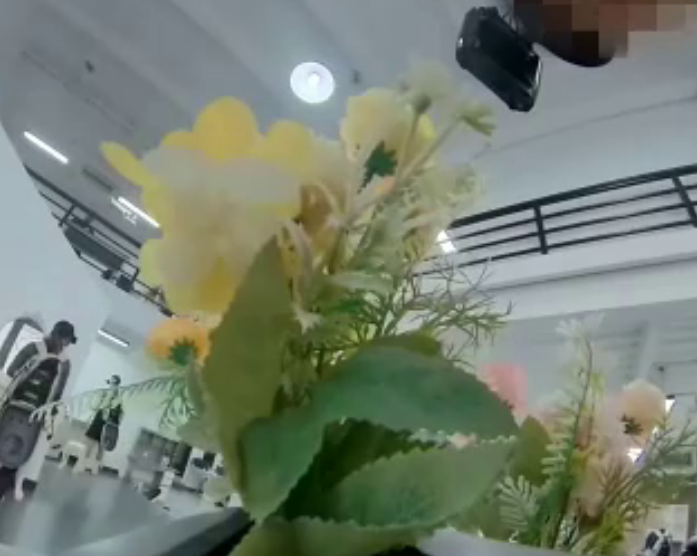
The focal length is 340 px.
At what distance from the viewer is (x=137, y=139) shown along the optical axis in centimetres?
547.7

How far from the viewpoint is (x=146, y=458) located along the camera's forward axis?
14.457 feet

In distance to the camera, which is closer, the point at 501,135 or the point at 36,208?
the point at 36,208

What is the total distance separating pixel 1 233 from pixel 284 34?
4240 mm

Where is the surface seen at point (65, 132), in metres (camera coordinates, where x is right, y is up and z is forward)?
(-5.241, 3.133, 5.078)

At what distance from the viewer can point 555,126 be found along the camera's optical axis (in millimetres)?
3820

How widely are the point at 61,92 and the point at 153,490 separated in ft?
23.64

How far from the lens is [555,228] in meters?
2.79

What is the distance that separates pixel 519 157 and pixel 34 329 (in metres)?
5.60

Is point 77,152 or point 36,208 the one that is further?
point 77,152

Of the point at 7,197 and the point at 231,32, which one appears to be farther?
the point at 231,32

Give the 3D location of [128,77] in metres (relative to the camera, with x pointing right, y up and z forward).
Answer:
(-3.398, 3.520, 4.594)

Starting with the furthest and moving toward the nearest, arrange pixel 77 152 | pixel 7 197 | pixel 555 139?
pixel 77 152, pixel 555 139, pixel 7 197

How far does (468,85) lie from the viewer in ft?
13.29

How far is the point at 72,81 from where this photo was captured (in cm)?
440.0

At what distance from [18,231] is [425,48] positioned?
16.435 ft

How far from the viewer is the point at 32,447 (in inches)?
72.29

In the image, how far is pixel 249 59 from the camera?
14.898 feet

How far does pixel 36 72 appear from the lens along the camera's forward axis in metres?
4.05

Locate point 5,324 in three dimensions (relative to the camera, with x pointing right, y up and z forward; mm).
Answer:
(-2941, -271, 1998)

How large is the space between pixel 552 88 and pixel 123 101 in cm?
632.5

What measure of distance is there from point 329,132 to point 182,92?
249.6 centimetres

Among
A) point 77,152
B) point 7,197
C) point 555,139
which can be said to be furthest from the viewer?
point 77,152
